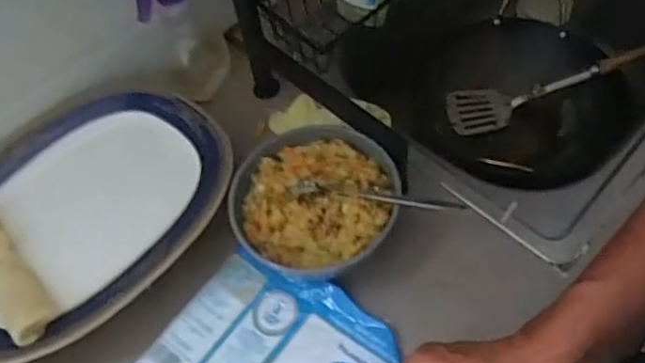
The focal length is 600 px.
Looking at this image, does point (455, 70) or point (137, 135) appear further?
point (455, 70)

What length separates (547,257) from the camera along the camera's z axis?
59.1 centimetres

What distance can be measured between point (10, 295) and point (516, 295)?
1.510ft

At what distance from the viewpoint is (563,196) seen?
24.70 inches

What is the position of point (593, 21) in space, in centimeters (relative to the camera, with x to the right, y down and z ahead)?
(42.8, -25.2, 89.6)

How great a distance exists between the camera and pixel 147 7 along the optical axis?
2.004 ft

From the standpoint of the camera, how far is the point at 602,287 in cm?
43.5

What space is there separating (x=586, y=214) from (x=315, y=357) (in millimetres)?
309

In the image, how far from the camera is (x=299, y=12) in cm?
71.5

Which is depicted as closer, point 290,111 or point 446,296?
point 446,296

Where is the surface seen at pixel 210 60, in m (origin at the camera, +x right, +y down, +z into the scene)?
(-0.134, -0.146, 0.732)

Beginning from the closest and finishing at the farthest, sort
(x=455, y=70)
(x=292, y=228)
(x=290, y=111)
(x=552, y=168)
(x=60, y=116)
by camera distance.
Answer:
(x=292, y=228), (x=60, y=116), (x=290, y=111), (x=552, y=168), (x=455, y=70)

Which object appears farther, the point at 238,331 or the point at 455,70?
the point at 455,70

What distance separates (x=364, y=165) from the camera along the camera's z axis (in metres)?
0.593

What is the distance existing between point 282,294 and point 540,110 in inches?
20.43

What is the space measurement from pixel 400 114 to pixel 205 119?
33.1cm

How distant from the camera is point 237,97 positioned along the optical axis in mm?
746

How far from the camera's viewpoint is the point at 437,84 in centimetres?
91.9

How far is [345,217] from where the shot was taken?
0.566 metres

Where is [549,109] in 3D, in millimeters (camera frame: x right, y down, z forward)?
(346, -109, 882)

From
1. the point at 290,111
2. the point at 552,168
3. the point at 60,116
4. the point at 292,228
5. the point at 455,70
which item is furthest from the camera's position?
the point at 455,70

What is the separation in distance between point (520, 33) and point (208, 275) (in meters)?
0.623

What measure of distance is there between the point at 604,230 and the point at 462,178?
153 mm
